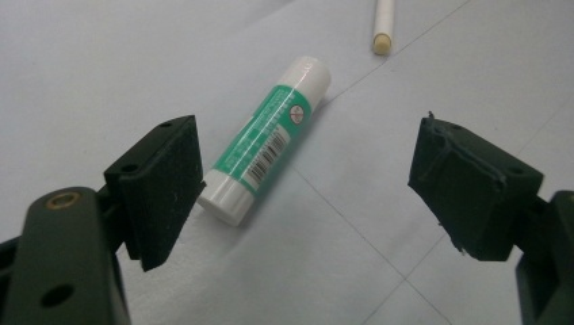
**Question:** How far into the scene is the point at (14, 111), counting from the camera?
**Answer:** 18.5 centimeters

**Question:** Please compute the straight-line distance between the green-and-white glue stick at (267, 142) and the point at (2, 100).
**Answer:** 18.7 centimeters

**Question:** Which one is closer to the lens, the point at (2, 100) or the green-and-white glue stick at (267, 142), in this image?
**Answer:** the green-and-white glue stick at (267, 142)

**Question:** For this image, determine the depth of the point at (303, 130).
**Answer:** 16.7 centimeters

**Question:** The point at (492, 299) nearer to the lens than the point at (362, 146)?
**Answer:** yes

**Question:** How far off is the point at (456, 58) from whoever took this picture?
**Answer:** 19.0 centimeters

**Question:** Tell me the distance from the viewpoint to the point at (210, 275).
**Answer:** 13.0 centimeters

